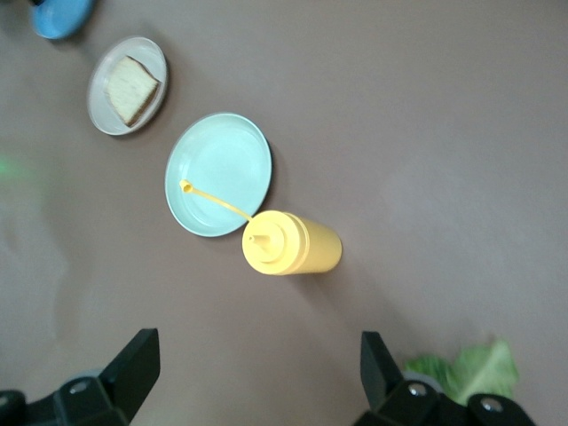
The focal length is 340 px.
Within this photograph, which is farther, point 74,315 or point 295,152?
point 74,315

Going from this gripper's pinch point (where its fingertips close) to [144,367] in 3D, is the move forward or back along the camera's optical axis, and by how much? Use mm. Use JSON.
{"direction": "back", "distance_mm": 30}

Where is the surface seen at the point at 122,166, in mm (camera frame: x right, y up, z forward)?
(-320, 94, 667)

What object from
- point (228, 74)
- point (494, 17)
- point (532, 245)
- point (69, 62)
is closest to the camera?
point (532, 245)

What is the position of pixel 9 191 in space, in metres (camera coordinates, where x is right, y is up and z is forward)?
(-0.660, 0.056, 0.811)

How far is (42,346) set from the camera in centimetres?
68.0

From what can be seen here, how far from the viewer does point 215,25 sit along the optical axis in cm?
62.2

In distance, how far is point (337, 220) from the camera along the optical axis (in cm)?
47.4

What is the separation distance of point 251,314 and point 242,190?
189 millimetres

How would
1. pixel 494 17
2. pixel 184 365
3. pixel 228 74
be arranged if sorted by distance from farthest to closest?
pixel 228 74, pixel 184 365, pixel 494 17

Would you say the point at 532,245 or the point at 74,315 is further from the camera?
the point at 74,315

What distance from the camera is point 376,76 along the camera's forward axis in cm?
48.2

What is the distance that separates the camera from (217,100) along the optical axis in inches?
23.36

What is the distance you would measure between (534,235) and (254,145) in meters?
0.386

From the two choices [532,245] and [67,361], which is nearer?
[532,245]

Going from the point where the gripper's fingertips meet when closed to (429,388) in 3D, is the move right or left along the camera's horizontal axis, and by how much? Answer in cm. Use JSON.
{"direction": "right", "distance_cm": 5.5}

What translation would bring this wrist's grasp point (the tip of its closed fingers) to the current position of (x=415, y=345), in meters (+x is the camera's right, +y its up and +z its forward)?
(0.167, -0.098, 0.247)

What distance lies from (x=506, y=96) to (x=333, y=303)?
1.102 ft

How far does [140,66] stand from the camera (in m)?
0.666

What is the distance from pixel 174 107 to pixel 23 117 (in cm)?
48.3

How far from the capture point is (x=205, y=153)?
1.892ft

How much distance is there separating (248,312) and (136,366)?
1.287 feet

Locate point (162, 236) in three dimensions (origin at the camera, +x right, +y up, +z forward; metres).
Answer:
(-0.215, -0.038, 0.598)

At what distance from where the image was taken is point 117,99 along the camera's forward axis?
0.676m

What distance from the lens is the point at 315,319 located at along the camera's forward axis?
465mm

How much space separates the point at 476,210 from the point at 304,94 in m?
0.292

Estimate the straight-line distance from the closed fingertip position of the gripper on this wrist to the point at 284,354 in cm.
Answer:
33.9
